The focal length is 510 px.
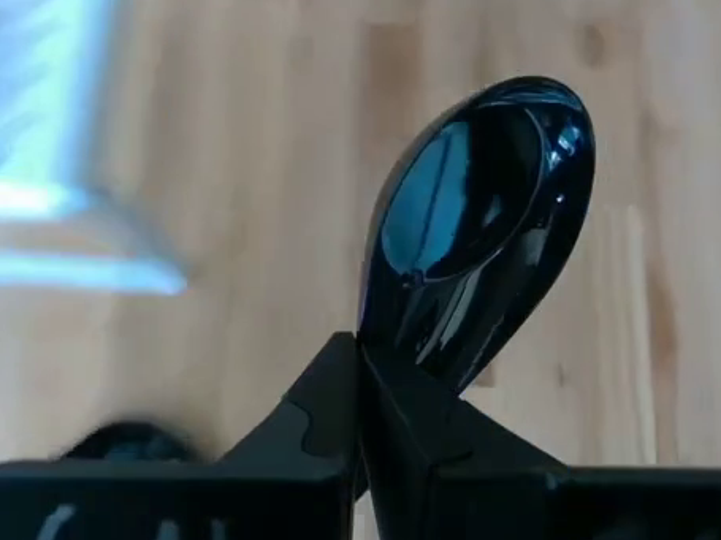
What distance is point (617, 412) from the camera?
305 mm

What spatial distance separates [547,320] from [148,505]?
1.002 ft

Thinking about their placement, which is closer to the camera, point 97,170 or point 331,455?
point 331,455

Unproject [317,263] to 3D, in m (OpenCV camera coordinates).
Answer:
(-0.026, -0.004, 0.310)

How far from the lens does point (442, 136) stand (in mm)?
107

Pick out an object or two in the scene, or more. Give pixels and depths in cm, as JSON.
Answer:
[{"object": "glossy black teardrop-shaped mini plate", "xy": [480, 220], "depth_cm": 11.4}]

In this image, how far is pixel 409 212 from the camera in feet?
0.35

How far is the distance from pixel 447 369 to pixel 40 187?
12.5cm

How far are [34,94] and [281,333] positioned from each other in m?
0.18

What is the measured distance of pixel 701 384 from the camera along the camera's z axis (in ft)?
1.02

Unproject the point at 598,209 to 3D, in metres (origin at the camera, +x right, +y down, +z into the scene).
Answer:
(0.145, -0.037, 0.327)

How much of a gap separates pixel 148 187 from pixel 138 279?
5.9 cm

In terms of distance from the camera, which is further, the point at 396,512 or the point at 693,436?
the point at 693,436

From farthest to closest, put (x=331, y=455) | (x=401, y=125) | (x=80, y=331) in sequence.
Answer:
(x=401, y=125) → (x=80, y=331) → (x=331, y=455)

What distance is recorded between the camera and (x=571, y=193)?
120 millimetres

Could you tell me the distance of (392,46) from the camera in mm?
342

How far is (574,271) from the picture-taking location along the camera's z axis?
12.56 inches

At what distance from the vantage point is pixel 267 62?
0.33 meters
